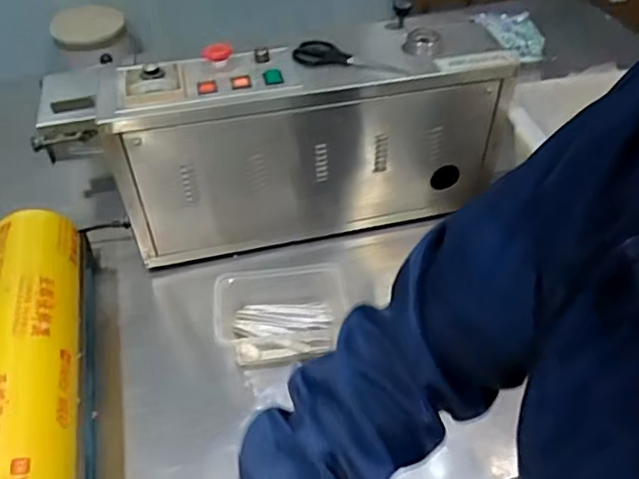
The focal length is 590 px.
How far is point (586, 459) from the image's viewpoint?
26.0 centimetres

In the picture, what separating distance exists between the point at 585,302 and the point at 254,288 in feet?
1.823

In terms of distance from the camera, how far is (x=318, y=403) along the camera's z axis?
15.52 inches

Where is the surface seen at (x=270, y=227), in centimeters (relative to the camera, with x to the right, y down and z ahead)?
(-7.2, -1.8, 85.3)

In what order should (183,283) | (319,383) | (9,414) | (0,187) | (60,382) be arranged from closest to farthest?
(319,383) < (9,414) < (60,382) < (183,283) < (0,187)

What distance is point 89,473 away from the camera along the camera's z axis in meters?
0.657

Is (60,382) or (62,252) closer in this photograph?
(60,382)

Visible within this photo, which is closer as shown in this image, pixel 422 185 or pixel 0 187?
pixel 422 185

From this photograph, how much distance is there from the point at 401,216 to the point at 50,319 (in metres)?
0.508

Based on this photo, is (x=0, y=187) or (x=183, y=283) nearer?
(x=183, y=283)

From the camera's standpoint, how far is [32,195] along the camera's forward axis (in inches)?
42.71

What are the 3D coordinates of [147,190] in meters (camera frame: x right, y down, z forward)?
(-0.221, -0.062, 0.752)

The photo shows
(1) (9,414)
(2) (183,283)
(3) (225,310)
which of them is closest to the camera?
(1) (9,414)

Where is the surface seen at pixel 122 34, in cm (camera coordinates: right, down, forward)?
(-68.9, -71.7, 205.8)

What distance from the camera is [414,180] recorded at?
86.0cm

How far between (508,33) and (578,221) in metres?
1.115

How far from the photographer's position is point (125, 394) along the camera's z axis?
2.384 feet

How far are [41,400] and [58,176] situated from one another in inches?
23.25

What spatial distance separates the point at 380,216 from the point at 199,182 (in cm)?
28.3

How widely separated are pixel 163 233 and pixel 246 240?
11.9cm

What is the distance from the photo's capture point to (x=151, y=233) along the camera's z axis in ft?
2.634

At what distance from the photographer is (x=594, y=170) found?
26.1 centimetres

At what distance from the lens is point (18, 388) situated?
57.8cm
